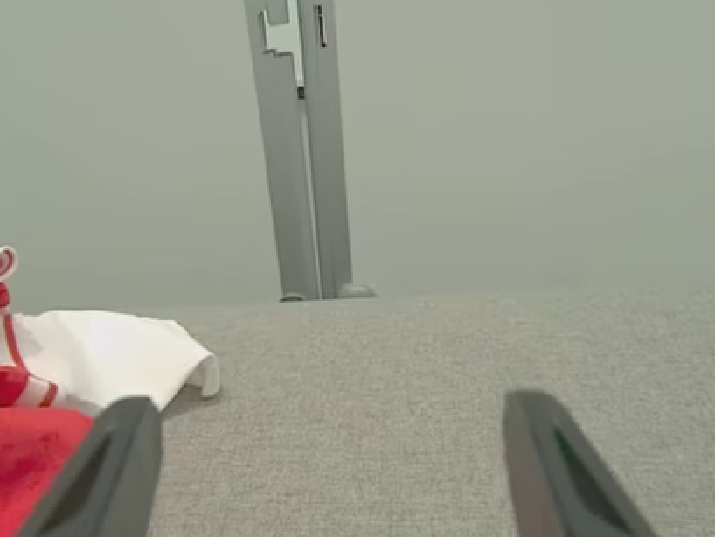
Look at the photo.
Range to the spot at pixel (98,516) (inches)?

approximately 3 in

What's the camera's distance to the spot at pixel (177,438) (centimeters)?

approximately 37 cm

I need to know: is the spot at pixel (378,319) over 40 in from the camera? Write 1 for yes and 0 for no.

0

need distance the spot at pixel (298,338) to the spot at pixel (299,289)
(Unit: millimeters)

approximately 403 mm

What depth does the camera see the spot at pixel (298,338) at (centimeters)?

approximately 47 cm

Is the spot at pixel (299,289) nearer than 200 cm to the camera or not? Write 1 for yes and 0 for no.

1

